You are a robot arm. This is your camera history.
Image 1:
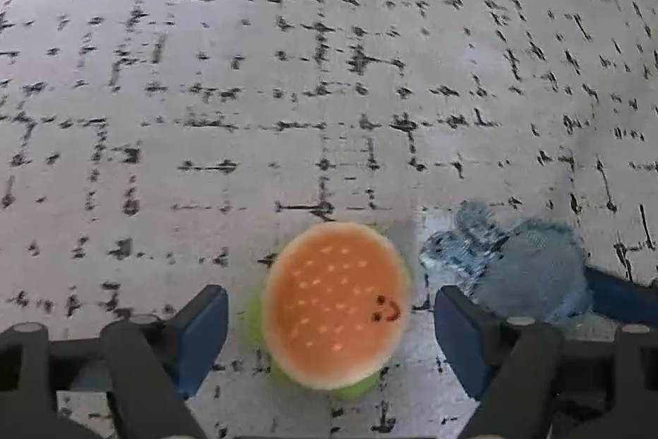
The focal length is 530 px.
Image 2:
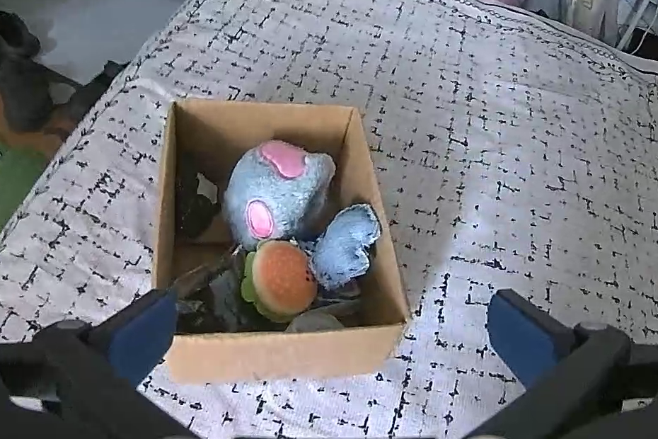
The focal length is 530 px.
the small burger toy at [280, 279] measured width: 5.5 cm
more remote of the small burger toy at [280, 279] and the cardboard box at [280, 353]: The small burger toy
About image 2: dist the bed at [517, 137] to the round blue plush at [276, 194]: 34.4 cm
